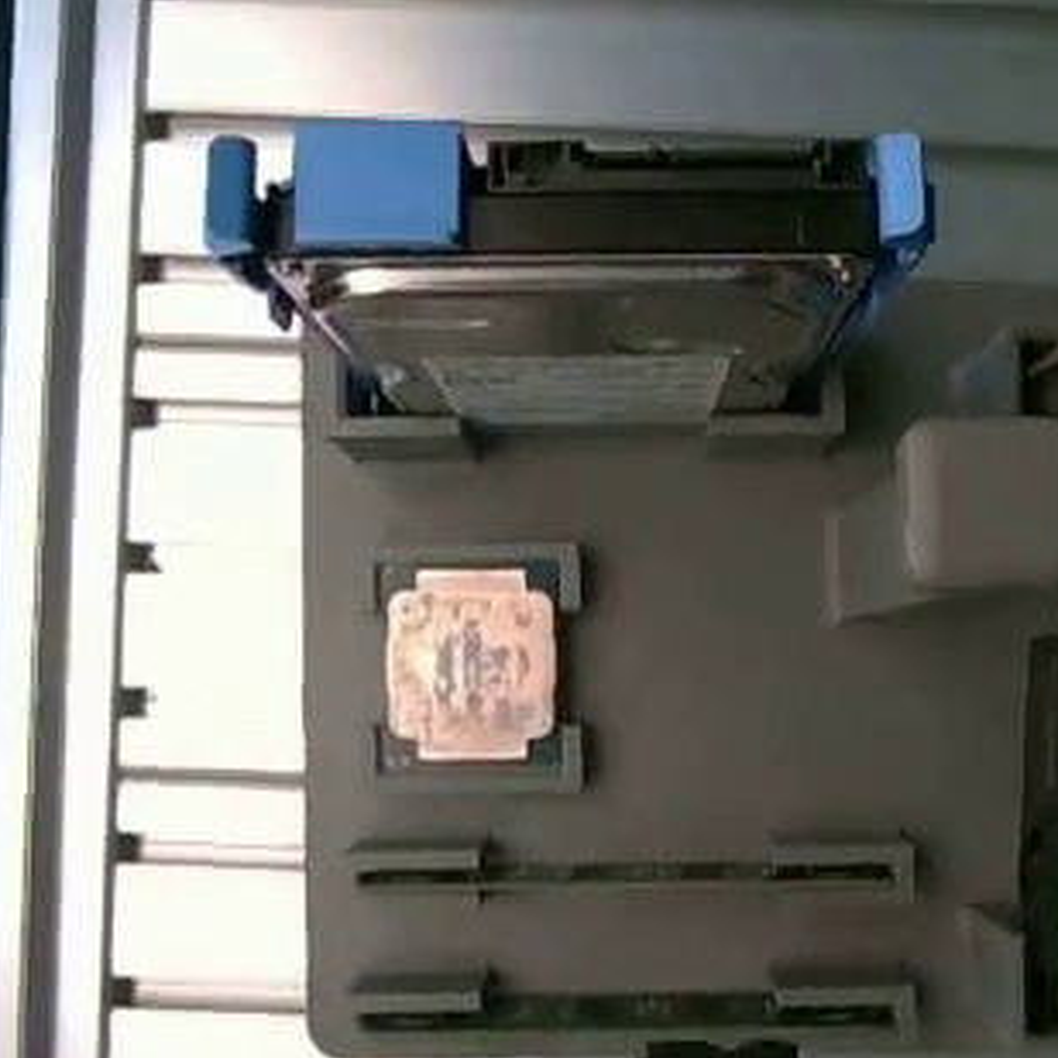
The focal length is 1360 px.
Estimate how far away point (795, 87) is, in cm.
37.4
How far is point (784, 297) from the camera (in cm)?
23.0
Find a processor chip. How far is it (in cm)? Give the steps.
Pixel: (472, 661)
Edges: (472, 571), (472, 760)
Apparent span = 760 - 571 = 189 px
Physical span: about 4.9 cm
Depth = focal length * physical span / apparent span = 1360 * 4.9 / 189 = 35.3 cm
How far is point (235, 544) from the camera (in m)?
0.37
